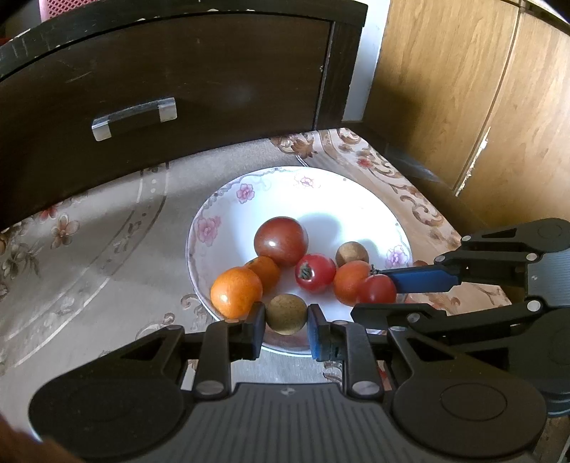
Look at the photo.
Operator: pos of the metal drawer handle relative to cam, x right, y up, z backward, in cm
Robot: (-13.6, 13.2, -21.4)
